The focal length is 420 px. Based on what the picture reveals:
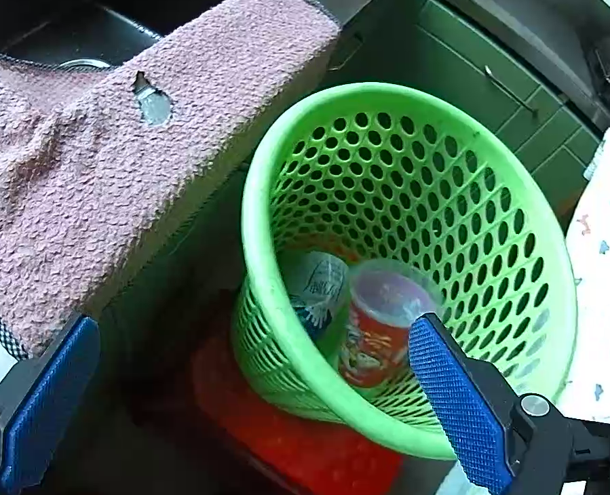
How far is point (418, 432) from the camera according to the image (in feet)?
0.63

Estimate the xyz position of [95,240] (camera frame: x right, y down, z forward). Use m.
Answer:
(-0.109, -0.002, 0.201)

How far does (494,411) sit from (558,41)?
928mm

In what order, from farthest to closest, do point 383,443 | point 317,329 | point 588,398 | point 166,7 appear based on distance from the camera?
1. point 166,7
2. point 317,329
3. point 588,398
4. point 383,443

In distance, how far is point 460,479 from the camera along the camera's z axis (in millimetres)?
286

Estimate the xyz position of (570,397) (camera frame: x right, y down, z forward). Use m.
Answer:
(0.211, 0.122, 0.267)

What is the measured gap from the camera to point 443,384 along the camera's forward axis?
0.10 metres

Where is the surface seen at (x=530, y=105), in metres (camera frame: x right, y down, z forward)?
(0.439, -0.255, 0.685)

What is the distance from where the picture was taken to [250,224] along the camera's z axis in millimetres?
210

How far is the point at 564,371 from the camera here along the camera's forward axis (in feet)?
0.80

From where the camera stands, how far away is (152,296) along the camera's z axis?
0.34m

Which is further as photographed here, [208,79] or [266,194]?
[208,79]

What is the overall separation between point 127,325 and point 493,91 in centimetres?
72.8

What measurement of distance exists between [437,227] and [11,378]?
0.39m

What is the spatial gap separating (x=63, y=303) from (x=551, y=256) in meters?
0.35

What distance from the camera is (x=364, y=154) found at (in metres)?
0.36

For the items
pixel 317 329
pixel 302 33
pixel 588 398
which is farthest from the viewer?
pixel 317 329

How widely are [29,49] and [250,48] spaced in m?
0.38

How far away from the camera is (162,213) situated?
22.5 centimetres

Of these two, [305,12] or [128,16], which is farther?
[128,16]

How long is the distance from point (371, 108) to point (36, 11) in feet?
1.65

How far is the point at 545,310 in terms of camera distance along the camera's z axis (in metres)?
0.29

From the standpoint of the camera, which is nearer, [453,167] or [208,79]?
[208,79]
